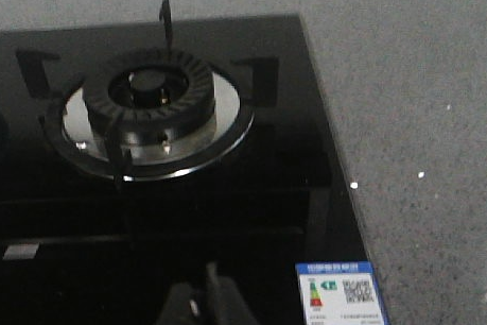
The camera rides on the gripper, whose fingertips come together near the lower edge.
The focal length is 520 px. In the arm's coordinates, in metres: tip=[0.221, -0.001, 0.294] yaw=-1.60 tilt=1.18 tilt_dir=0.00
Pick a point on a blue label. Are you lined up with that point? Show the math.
Blue label: at (346, 311)
Where the gripper would land if lowered straight down: below the picture
Gap right in the picture: about 0.069 m
Gap up in the picture: about 0.108 m
Picture right, in the arm's axes = (cos(yaw), sin(yaw)) = (cos(-1.60), sin(-1.60)) = (-0.029, -1.000)
Picture up, in the arm's axes = (-sin(yaw), cos(yaw)) = (1.000, -0.029)
Move = gap right * picture right + gap up * picture up = 0.069 * (-0.029, -1.000) + 0.108 * (1.000, -0.029) = (0.106, -0.072) m
New position = tip + move = (0.221, -0.001) + (0.106, -0.072) = (0.327, -0.073) m
Distance to move = sqrt(0.106^2 + (-0.072)^2) = 0.128 m
Lined up (within 0.02 m)? 0.128 >= 0.02, so no
